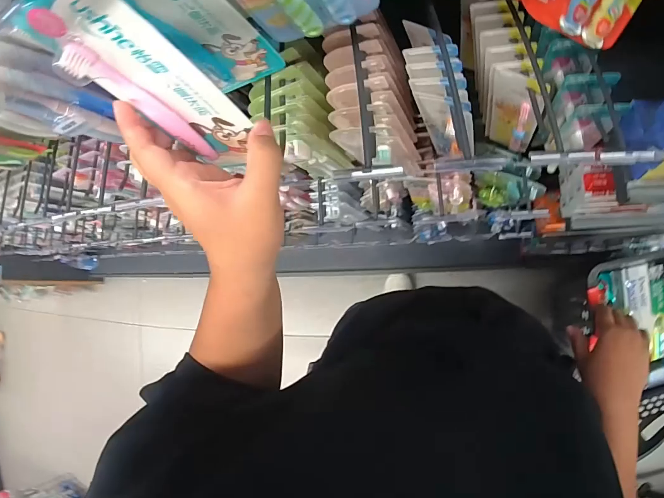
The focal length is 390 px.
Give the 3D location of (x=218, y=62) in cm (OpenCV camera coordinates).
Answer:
(-8.6, -14.9, 27.2)

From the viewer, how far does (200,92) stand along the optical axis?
0.20 m

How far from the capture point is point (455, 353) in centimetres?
36.0

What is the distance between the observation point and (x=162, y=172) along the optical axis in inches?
8.33

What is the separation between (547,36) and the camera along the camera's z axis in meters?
0.32

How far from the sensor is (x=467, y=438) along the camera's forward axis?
0.36 metres

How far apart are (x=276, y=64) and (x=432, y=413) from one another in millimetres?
354

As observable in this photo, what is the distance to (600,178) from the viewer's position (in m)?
0.45

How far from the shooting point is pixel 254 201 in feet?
0.73

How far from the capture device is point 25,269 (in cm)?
133.1

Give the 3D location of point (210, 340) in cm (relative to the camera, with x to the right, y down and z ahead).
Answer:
(-9.2, 7.1, 28.3)

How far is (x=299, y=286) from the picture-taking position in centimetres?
127.0

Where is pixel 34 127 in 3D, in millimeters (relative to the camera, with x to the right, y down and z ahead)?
(-338, -143, 332)

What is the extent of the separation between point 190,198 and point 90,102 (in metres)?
0.16
